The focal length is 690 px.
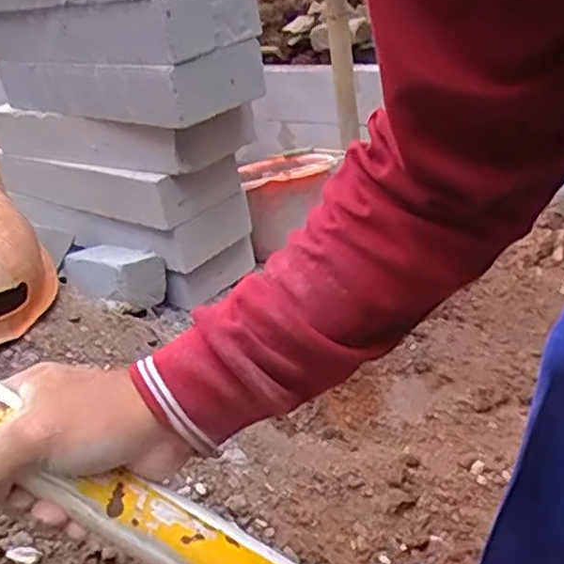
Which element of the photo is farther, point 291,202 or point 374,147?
point 291,202

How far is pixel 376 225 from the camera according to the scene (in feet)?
1.244

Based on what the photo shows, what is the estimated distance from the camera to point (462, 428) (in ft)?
4.104

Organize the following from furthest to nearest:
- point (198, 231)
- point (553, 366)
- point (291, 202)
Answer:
point (291, 202) → point (198, 231) → point (553, 366)

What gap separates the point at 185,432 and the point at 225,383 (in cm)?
3.4

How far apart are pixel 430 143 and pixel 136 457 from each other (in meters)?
0.225

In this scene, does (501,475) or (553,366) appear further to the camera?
(501,475)

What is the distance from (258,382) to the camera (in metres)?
0.379

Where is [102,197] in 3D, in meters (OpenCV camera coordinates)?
(-0.378, -0.178, 1.445)

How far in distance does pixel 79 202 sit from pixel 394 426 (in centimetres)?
78.3

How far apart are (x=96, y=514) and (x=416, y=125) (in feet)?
0.867

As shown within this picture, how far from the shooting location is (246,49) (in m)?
1.169

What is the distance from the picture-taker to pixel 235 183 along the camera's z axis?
1.376 metres

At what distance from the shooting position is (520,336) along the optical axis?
152.2 centimetres

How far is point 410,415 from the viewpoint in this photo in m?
1.266

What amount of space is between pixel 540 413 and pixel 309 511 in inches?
19.25

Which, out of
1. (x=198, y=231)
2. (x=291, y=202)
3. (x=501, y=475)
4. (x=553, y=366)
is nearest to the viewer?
(x=553, y=366)

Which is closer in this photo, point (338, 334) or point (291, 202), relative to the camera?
point (338, 334)

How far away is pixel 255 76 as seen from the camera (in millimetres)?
1214

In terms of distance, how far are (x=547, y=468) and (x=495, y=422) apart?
576 millimetres

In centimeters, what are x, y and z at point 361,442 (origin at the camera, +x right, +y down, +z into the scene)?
(13.6, 27.4, 118.7)

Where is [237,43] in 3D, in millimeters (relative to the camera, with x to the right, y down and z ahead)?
(-75, -398, 1143)

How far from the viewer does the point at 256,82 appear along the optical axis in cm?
121.8
